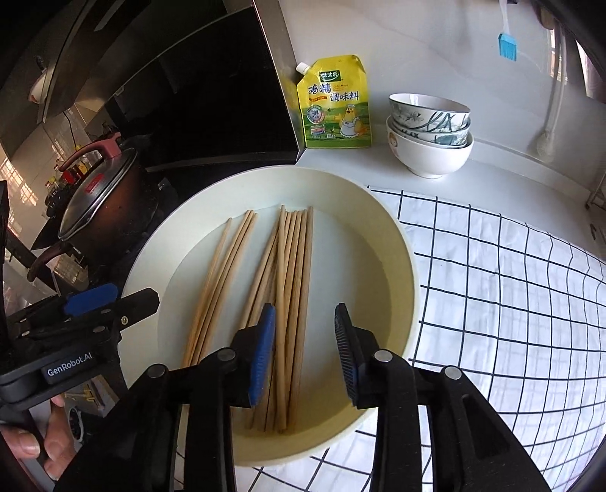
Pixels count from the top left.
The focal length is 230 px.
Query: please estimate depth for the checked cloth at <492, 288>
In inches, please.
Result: 8 in
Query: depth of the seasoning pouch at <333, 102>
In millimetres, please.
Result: 339 mm
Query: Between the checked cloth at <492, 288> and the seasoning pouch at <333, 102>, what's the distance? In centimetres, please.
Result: 37 cm
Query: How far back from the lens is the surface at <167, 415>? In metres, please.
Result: 0.05 m
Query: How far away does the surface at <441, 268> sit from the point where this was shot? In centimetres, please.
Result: 23 cm
